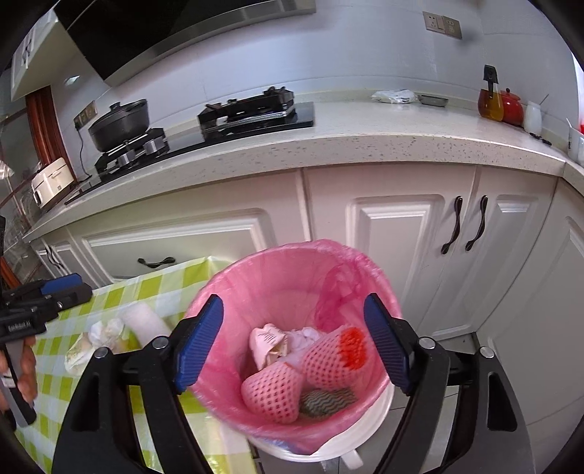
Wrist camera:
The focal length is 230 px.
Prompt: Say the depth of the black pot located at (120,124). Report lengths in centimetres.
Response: 46.2 cm

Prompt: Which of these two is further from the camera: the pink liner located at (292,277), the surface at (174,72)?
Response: The surface at (174,72)

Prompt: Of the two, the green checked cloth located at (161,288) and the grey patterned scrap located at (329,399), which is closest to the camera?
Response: The grey patterned scrap

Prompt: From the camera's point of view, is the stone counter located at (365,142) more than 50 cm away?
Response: No

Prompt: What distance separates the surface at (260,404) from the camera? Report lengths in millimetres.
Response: 215 mm

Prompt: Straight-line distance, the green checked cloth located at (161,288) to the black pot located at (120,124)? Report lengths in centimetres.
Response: 52.7 cm

